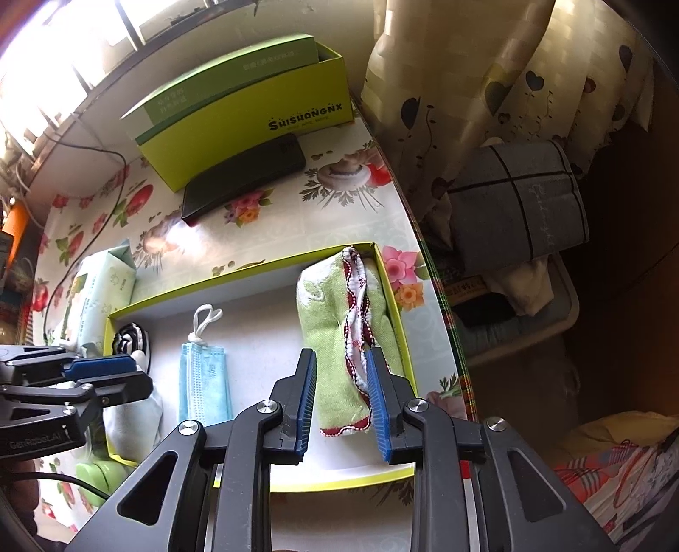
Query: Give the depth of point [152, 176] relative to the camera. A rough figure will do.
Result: Depth: 14in.
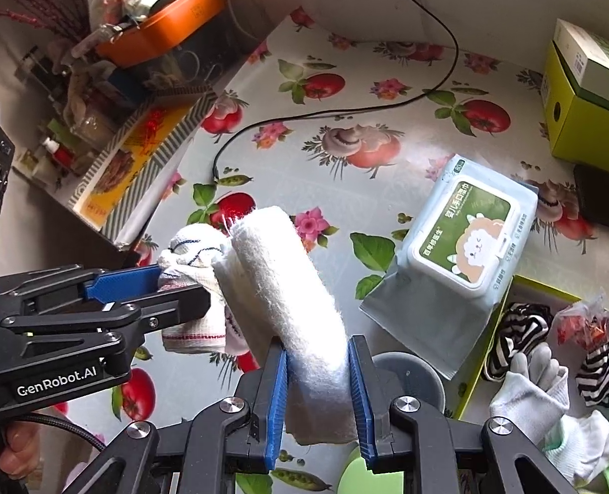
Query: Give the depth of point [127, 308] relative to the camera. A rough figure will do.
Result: Depth: 5in.
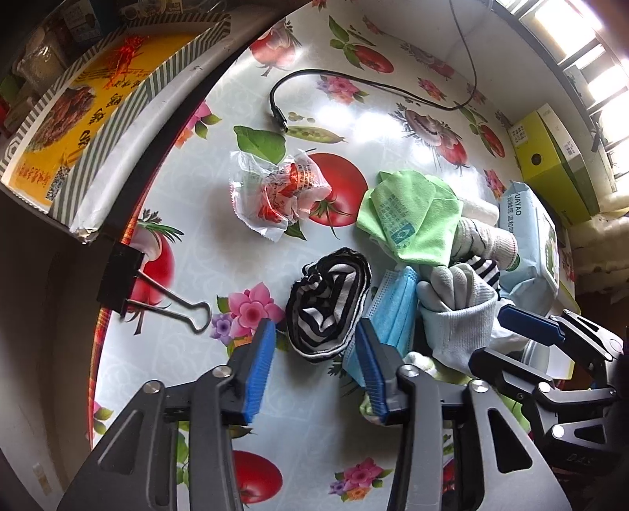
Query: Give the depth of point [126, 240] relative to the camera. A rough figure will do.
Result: Depth: 6in.
